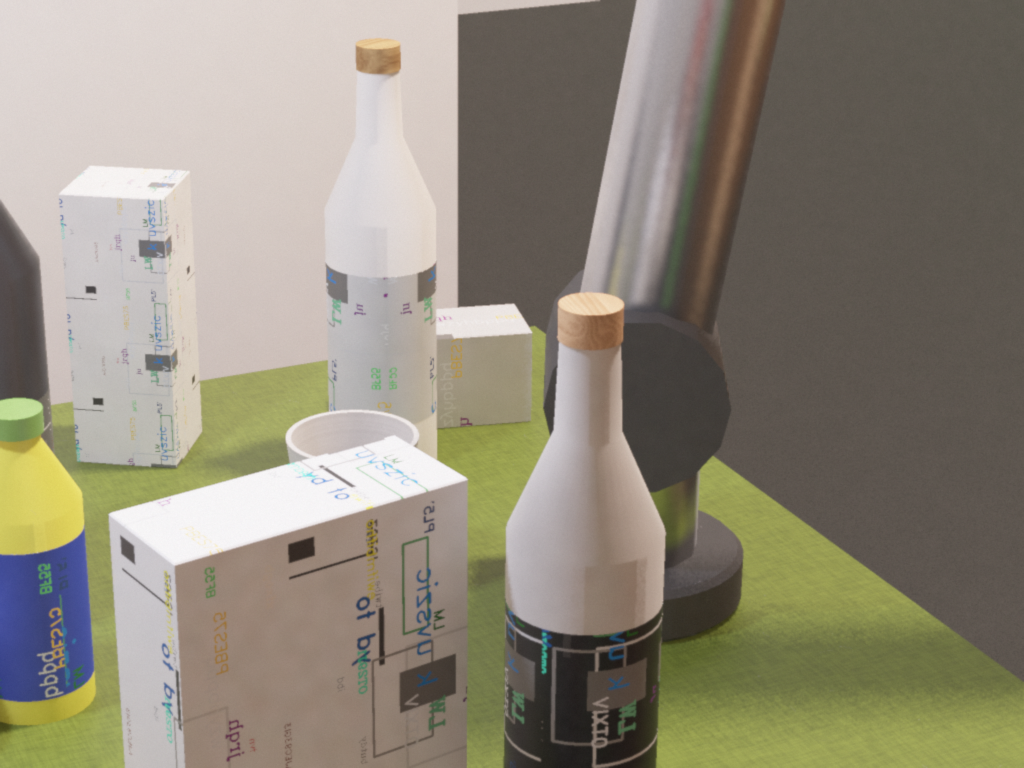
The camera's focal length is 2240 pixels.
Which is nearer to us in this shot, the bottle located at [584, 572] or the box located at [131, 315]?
the bottle

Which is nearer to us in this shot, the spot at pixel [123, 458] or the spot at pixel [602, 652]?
the spot at pixel [602, 652]

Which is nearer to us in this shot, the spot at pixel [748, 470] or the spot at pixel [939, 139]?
the spot at pixel [748, 470]

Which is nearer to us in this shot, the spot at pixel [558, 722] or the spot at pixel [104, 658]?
the spot at pixel [558, 722]

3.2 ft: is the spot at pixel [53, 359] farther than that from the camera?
yes

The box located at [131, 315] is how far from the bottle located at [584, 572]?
2.0 ft

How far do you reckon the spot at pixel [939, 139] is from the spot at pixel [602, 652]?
14.2 ft

